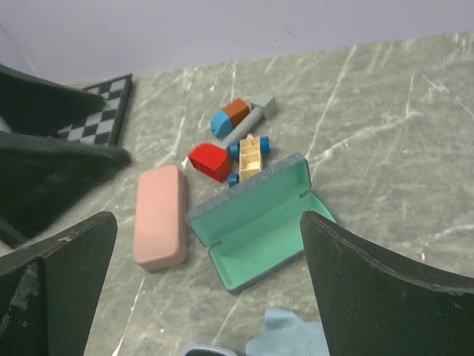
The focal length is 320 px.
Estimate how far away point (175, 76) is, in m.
0.737
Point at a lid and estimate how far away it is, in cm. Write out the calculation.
Position in the image: (280, 183)
Opposite edges: (194, 230), (307, 169)
Apparent span = sqrt((307 - 194)^2 + (230 - 169)^2) = 128 px
Physical span: about 15.8 cm
Depth = focal length * physical span / apparent span = 320 * 15.8 / 128 = 39.5 cm
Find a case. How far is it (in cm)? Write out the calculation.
Position in the image: (243, 222)
Opposite edges: (209, 254), (314, 194)
Apparent span = sqrt((314 - 209)^2 + (254 - 194)^2) = 121 px
Physical span: about 16.0 cm
Depth = focal length * physical span / apparent span = 320 * 16.0 / 121 = 42.3 cm
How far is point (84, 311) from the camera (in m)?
0.116
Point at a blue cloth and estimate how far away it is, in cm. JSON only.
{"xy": [293, 337], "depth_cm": 32.6}
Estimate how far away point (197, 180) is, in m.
0.521
